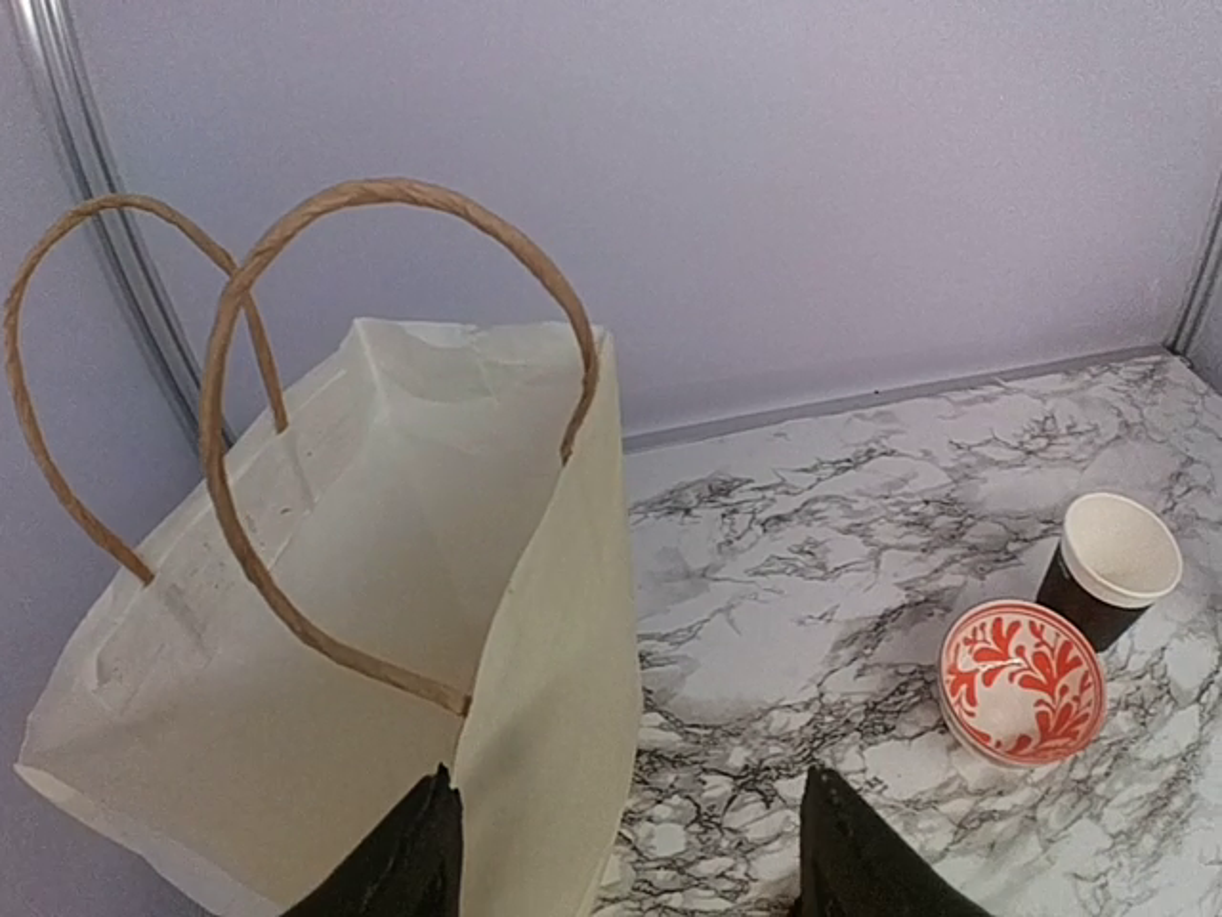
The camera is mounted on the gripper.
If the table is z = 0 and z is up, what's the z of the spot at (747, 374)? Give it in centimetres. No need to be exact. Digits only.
3
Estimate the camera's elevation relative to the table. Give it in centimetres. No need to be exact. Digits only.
38
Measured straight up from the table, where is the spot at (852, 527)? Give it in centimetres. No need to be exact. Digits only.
0
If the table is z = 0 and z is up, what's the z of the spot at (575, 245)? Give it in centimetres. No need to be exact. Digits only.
19
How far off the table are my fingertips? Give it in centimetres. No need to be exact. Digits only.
28
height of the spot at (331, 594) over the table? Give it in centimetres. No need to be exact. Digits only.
20
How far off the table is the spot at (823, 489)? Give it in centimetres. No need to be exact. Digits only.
0
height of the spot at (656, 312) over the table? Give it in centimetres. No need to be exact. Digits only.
11
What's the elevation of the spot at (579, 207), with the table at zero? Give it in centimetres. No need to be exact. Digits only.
22
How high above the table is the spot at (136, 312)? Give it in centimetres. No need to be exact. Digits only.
23
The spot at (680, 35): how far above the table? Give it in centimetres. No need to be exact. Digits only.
35
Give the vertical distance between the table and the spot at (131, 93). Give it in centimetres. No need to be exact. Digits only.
40
